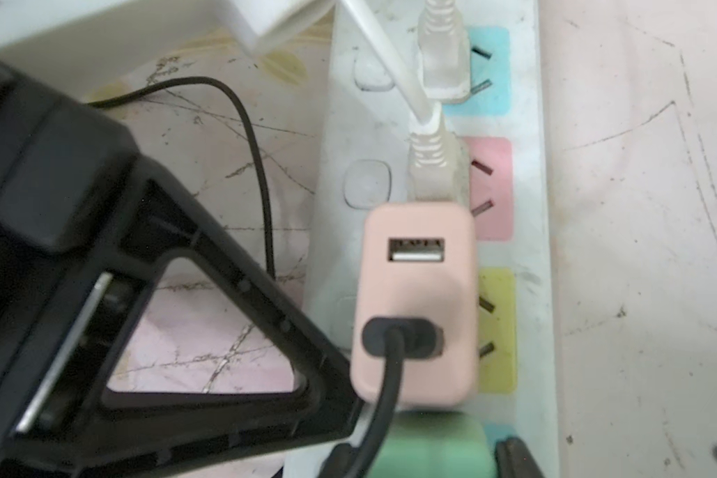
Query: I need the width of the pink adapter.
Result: 26 mm
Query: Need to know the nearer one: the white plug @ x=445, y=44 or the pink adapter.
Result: the pink adapter
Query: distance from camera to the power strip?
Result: 166 mm
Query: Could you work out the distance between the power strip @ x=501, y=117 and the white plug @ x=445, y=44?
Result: 32 mm
